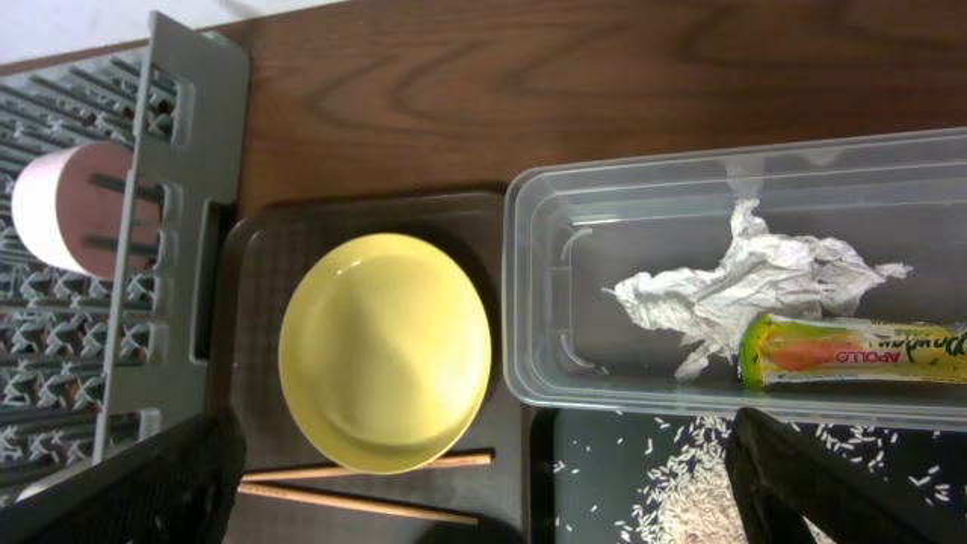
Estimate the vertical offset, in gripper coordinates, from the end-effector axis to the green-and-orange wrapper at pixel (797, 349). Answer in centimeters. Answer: Down 9.1 cm.
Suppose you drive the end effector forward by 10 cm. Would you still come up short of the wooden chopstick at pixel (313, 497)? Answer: Yes.
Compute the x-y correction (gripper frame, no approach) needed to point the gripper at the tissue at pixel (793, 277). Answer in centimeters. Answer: Right 19.0 cm; down 5.6 cm.
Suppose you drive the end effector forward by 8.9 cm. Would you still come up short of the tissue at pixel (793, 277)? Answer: Yes.
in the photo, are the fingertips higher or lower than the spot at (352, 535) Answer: Higher.
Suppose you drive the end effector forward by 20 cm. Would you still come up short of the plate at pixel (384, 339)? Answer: Yes.
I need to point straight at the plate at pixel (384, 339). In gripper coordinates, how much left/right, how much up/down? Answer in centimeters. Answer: Left 8.0 cm; down 14.8 cm.
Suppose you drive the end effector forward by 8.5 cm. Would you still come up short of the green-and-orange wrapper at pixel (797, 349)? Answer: Yes.
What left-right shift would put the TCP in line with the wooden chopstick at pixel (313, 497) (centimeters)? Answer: Left 13.8 cm.
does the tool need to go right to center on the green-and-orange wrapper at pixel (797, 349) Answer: Yes.
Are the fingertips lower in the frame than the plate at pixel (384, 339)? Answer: Yes.
